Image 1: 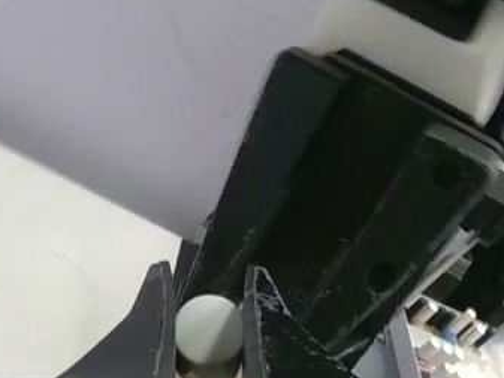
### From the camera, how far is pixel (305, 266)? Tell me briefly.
I'd say 19.4 cm.

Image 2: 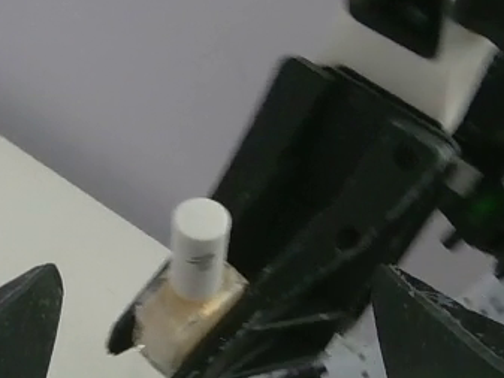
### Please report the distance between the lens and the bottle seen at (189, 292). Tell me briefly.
Somewhere near 17.2 cm.

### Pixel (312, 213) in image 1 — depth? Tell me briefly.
Around 19.0 cm.

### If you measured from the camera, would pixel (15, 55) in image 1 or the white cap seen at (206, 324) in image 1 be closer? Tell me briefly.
The white cap seen at (206, 324) in image 1 sits closer.

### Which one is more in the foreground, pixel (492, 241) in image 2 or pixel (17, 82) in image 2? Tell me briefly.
The closer one is pixel (492, 241) in image 2.

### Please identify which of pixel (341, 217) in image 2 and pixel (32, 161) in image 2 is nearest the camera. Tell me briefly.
Looks like pixel (341, 217) in image 2.

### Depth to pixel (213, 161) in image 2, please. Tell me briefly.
It's about 79.2 cm away.

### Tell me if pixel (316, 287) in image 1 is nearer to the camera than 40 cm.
Yes

